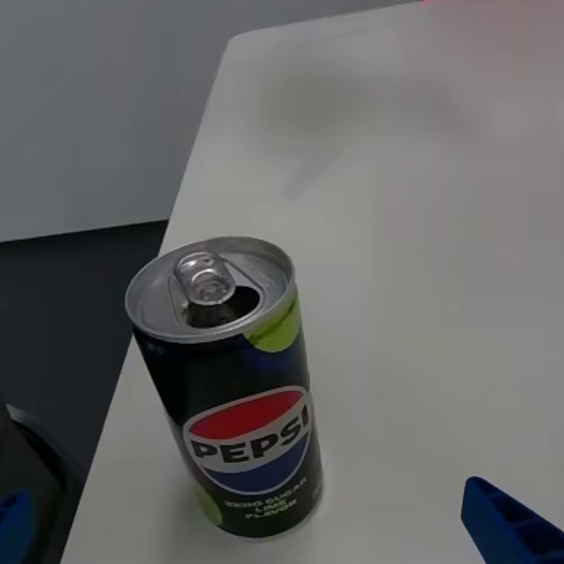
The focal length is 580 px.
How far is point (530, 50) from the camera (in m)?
0.60
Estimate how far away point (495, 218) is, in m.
0.37
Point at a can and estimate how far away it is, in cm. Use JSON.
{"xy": [228, 389], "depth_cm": 16.8}
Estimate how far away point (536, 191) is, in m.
0.38
